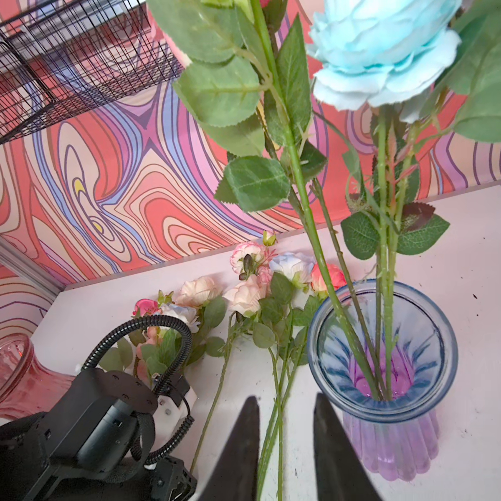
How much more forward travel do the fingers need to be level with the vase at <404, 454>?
86 millimetres.
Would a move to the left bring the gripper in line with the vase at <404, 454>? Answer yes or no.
No.
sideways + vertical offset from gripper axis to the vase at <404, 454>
Right by 114 millimetres, down by 183 millimetres.
